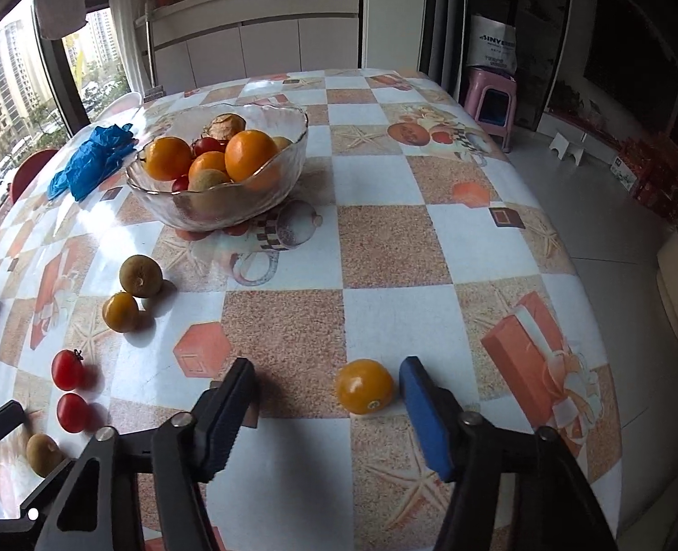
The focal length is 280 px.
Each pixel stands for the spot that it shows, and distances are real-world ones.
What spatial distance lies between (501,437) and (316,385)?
80 millimetres

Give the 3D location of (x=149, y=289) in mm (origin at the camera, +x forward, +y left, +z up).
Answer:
(132, 105, -7)

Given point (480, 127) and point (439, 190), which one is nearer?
point (439, 190)

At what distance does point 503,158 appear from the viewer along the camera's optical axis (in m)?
0.229

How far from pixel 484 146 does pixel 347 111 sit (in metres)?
0.153

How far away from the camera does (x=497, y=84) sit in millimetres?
1048

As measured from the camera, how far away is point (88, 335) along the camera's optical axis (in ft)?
0.405

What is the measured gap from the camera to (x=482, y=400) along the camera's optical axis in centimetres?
11.2

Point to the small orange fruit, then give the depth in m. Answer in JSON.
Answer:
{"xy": [364, 386], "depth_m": 0.100}

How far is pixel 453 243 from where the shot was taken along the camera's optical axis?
16.5 cm

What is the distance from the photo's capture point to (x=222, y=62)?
1.051 metres

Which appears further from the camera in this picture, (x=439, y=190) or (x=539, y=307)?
(x=439, y=190)

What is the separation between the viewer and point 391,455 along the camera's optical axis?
100 millimetres

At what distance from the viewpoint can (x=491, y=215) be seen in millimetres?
178

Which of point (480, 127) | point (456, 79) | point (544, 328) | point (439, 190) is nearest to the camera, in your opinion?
point (544, 328)

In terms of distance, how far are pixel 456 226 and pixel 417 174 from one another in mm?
59

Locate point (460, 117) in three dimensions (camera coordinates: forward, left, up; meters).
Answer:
(0.276, -0.145, 0.188)

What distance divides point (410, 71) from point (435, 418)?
0.544 metres
